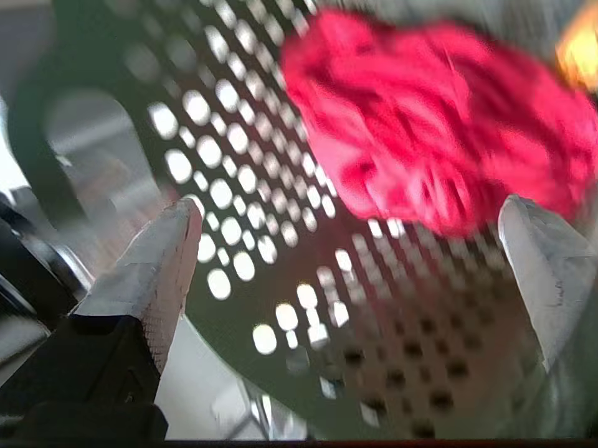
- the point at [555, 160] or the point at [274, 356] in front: the point at [555, 160]
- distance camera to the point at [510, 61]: 0.261 metres
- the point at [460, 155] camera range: 0.280 metres
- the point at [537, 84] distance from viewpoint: 0.263 metres
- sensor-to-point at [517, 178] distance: 0.295 metres
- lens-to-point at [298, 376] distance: 0.337 metres
